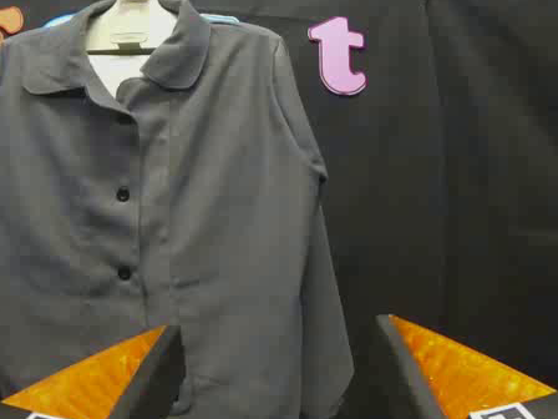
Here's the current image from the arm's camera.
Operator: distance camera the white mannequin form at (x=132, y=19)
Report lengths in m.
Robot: Approximately 0.458 m.
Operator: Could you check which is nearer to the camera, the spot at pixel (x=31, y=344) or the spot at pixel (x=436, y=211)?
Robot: The spot at pixel (x=31, y=344).
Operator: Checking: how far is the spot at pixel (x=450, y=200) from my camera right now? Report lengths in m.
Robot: Approximately 1.282 m.
